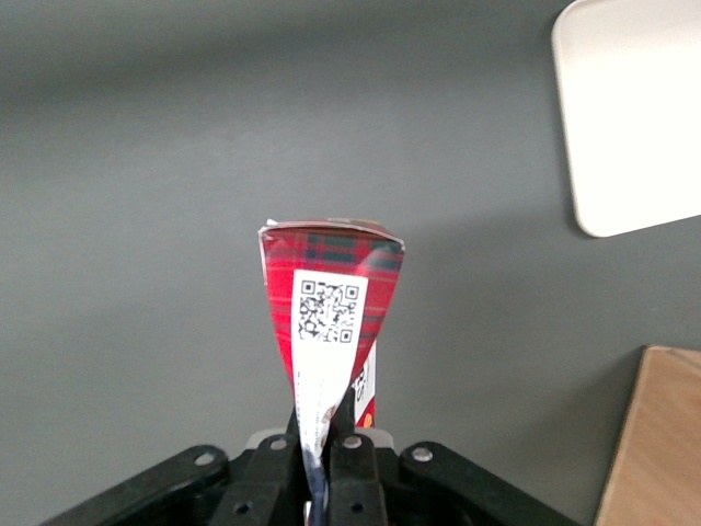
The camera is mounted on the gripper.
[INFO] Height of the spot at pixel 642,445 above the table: 44mm.
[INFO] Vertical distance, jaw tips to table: 365mm.
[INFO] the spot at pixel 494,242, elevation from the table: 0mm.
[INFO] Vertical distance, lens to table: 513mm.
